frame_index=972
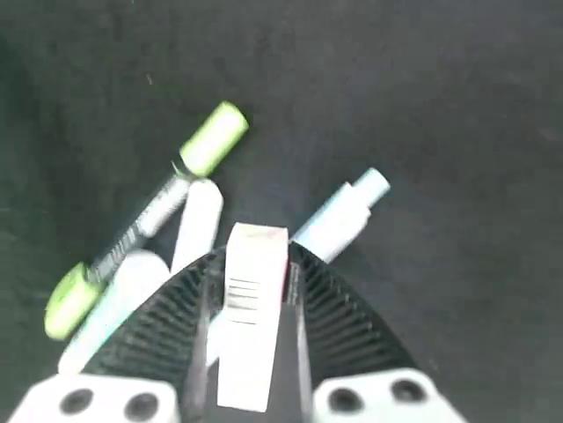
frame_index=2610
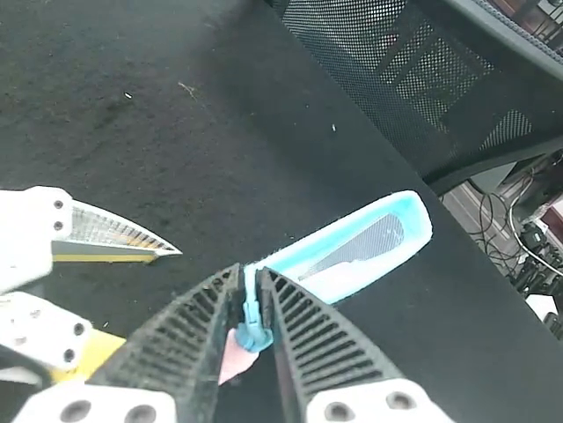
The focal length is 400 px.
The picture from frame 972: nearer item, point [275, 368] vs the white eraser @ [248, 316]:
white eraser @ [248, 316]
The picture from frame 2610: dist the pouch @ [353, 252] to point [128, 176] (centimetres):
28
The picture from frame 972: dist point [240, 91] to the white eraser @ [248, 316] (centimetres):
8
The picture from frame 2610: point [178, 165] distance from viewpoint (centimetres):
41
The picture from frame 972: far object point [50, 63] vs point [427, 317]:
point [427, 317]
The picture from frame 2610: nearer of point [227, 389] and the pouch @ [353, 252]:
pouch @ [353, 252]
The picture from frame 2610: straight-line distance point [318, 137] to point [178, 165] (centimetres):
17
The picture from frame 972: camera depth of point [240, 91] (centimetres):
14
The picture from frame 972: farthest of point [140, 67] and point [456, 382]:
point [456, 382]
